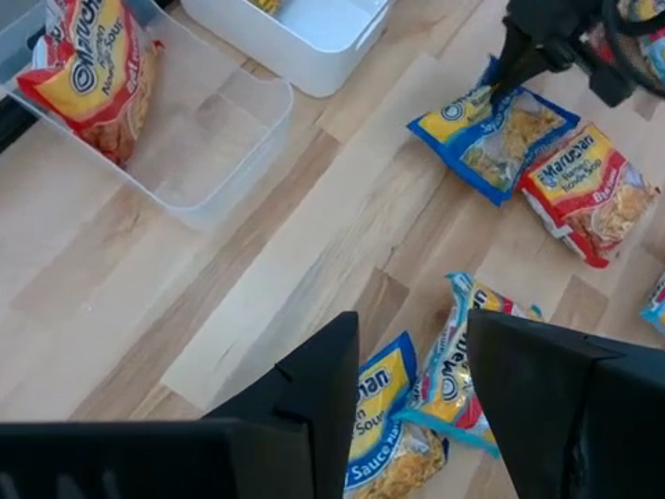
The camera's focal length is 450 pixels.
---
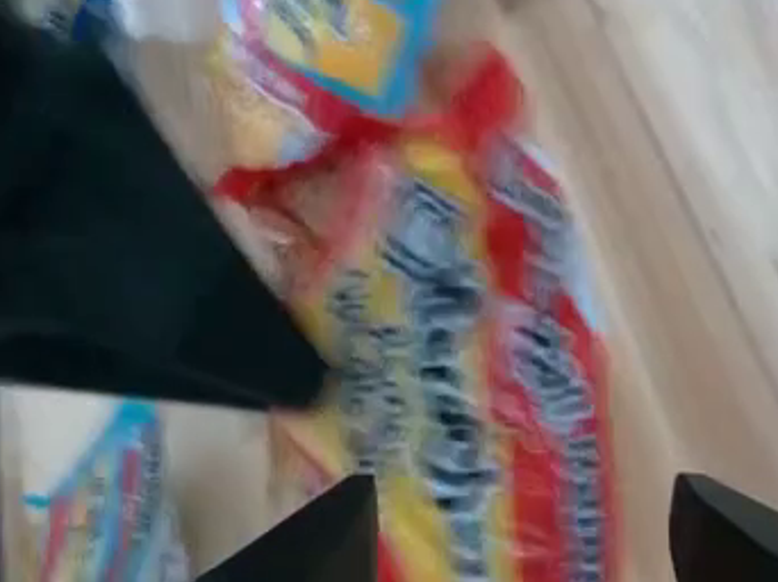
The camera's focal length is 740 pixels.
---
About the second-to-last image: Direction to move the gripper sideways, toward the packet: right.
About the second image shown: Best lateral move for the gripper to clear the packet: right.
